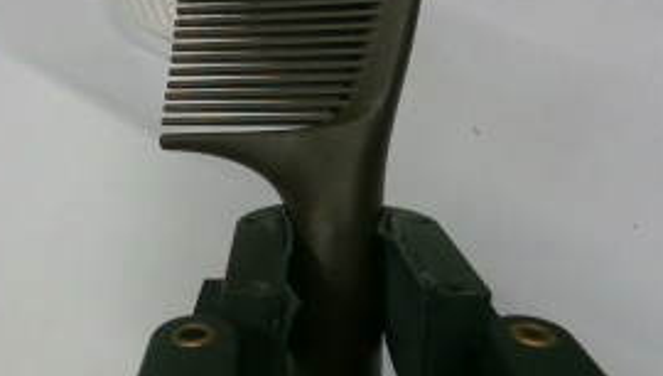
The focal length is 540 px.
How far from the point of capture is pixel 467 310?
2.76 inches

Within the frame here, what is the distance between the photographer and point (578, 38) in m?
0.233

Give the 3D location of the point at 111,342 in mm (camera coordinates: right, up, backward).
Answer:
(-74, -52, -172)

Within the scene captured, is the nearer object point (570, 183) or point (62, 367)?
point (62, 367)

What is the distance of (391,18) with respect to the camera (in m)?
0.089

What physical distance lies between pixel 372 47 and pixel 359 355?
0.049 metres

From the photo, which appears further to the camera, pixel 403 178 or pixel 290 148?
pixel 403 178

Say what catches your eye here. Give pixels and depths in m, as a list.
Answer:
- dark comb [310, 38]: 0.087 m

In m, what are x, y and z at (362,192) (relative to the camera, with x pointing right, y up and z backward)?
(0.005, -0.001, -0.085)

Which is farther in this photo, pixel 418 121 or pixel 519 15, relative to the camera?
pixel 519 15

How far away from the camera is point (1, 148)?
0.217m

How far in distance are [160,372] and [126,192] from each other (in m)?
0.158

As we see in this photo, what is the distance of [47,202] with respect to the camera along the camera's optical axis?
0.664 feet

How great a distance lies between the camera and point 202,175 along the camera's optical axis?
206mm

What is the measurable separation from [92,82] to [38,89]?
2.6cm

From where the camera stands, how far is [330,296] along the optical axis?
0.085 meters

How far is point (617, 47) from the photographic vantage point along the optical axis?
0.751 ft
